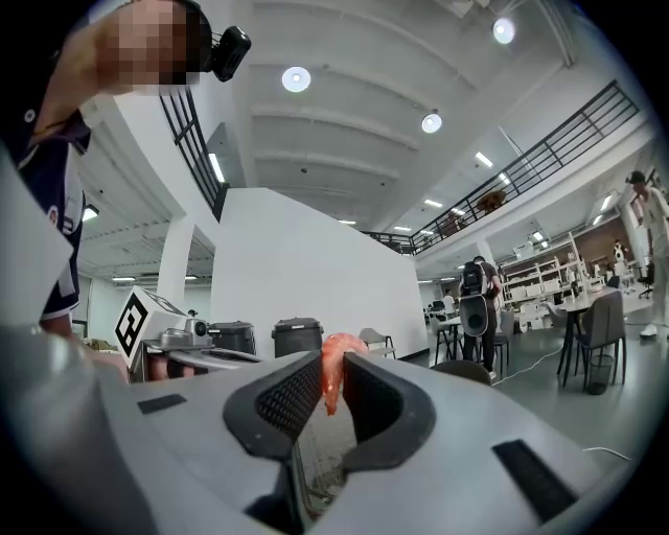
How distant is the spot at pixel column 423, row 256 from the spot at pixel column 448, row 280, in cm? Around 319.0cm.
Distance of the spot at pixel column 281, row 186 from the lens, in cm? Around 511.8cm.
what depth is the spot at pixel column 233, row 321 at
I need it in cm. Around 199.1cm.
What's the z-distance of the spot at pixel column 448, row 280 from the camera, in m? Around 6.570m.
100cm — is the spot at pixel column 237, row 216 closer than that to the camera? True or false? False.
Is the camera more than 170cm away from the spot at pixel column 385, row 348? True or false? True.
